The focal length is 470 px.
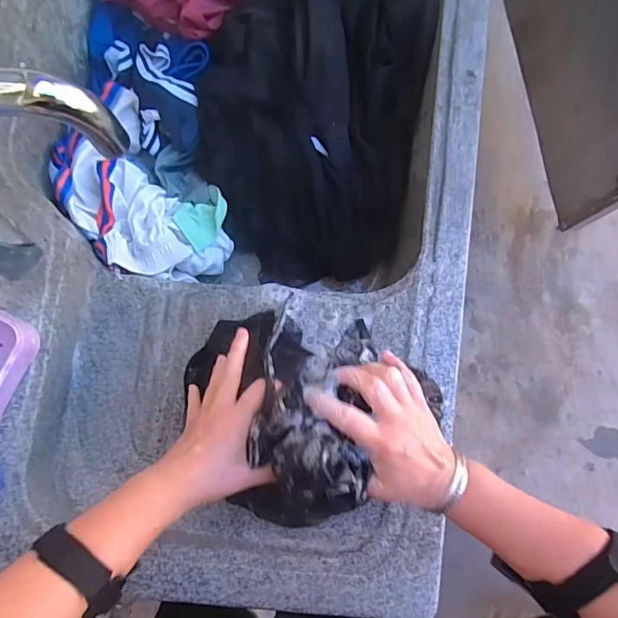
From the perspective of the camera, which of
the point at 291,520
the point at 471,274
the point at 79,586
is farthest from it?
the point at 471,274

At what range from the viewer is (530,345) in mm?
1372

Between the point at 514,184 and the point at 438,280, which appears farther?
the point at 514,184

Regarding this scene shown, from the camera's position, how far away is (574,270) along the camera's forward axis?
1428 millimetres

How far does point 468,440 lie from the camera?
4.211ft

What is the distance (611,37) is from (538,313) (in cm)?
67.0

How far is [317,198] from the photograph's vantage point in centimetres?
62.3

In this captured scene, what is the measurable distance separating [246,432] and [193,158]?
0.39 m

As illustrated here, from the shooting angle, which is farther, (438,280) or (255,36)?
(255,36)

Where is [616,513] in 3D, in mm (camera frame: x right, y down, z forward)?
(856, 573, 1274)

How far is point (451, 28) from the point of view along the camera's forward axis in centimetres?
59.7

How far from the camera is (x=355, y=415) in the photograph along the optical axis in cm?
37.7

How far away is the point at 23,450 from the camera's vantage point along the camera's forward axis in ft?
1.52

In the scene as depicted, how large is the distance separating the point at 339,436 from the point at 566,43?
1.30 m

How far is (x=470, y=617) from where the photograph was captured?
1205mm

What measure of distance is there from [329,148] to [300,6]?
0.16 metres

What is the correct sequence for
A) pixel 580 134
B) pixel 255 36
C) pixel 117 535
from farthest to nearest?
pixel 580 134 > pixel 255 36 > pixel 117 535

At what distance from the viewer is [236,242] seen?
2.240 ft

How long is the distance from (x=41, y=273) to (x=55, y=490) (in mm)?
239

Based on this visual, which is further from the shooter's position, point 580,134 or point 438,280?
point 580,134

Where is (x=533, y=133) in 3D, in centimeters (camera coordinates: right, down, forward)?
(64.4, -49.3, 142.0)

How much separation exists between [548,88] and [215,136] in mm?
1100

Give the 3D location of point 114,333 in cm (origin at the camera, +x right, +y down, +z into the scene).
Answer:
(-23.4, 3.2, 56.6)
